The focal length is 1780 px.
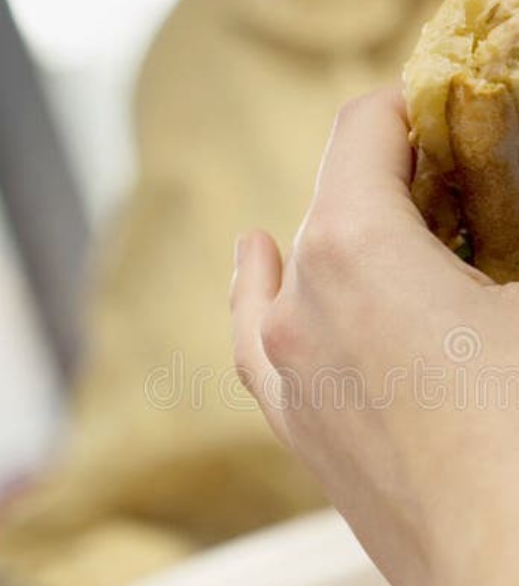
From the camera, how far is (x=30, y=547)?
209cm

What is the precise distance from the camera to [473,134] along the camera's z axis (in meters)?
0.61

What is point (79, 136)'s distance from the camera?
393 cm

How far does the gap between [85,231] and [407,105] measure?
333 centimetres

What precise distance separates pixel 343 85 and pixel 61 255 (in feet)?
5.46

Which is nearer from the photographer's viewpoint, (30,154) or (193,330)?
(193,330)

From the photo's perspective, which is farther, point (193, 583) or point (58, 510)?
point (58, 510)

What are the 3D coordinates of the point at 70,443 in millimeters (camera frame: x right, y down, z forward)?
(-235, 188, 2241)

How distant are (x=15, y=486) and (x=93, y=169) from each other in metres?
0.74

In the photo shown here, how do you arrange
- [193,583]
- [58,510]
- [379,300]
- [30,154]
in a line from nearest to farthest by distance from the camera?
[379,300]
[193,583]
[58,510]
[30,154]

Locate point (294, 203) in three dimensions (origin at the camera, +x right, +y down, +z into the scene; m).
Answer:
(0.05, -0.12, 2.36)

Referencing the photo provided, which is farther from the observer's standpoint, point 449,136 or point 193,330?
point 193,330

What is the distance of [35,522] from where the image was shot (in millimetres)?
2095

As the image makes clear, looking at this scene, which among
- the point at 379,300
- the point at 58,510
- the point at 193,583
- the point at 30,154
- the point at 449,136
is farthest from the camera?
the point at 30,154

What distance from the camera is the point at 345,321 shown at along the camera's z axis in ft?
1.71

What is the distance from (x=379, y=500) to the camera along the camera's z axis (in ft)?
1.67

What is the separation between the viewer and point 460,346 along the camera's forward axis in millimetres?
493

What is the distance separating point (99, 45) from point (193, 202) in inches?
62.7

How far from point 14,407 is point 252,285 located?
347 centimetres

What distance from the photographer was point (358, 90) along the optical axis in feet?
7.60

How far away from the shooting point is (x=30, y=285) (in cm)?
395

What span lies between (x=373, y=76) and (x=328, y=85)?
0.25ft

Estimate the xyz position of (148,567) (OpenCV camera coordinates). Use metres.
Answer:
(-0.11, 0.28, 1.82)
